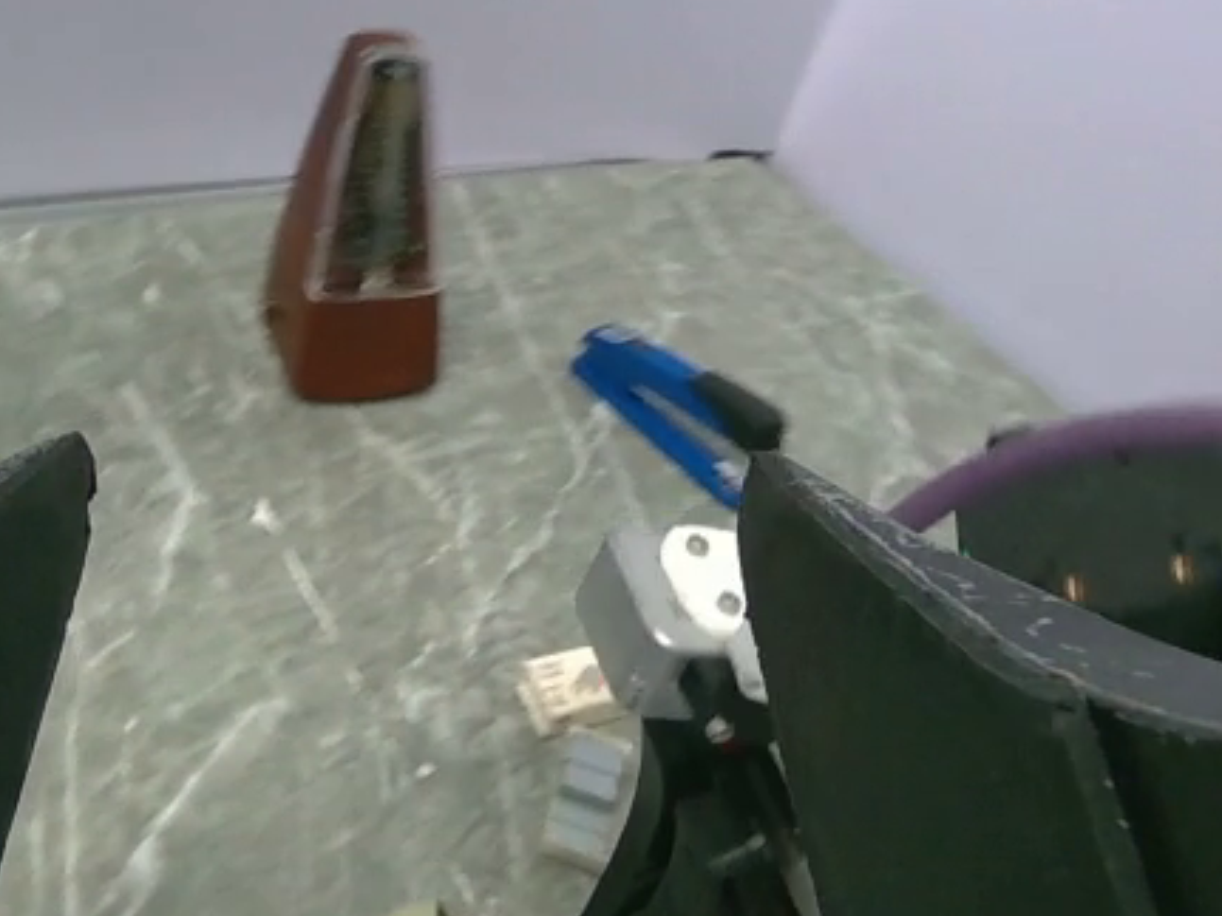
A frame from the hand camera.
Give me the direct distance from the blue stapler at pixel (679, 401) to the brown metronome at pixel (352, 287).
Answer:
20.7 cm.
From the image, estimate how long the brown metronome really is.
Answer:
20.8 cm.
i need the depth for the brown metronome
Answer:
63.2 cm.
